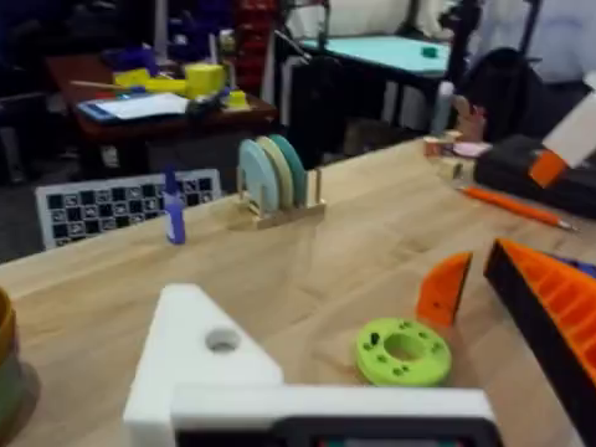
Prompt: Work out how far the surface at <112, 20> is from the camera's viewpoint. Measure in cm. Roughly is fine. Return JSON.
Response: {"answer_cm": 305}

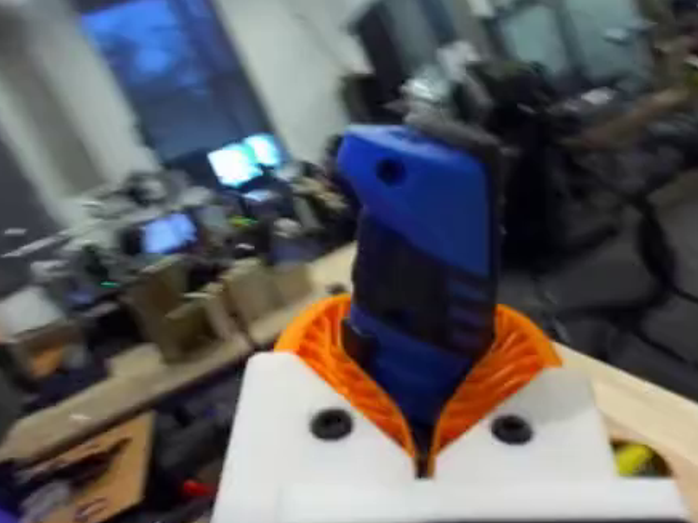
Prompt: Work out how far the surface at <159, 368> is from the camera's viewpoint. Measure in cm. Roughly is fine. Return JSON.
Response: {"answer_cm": 209}

